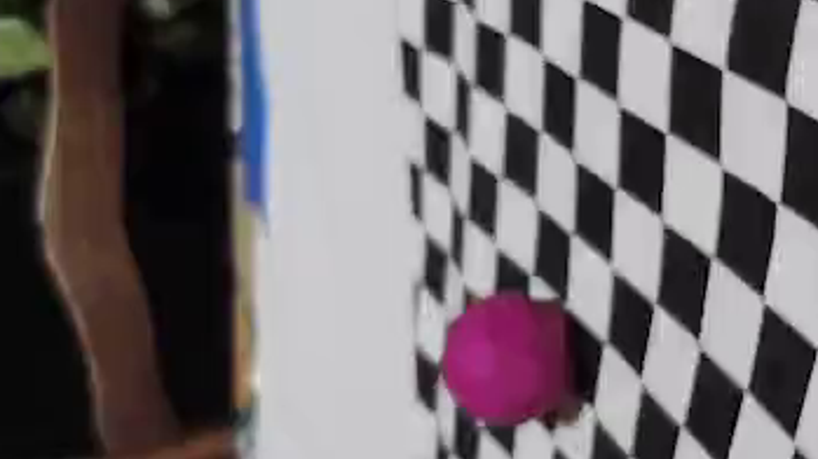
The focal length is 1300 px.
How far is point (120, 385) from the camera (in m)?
0.84
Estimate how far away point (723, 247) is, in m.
0.25
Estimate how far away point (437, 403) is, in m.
0.42
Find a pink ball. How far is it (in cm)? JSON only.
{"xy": [507, 343], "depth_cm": 30.7}
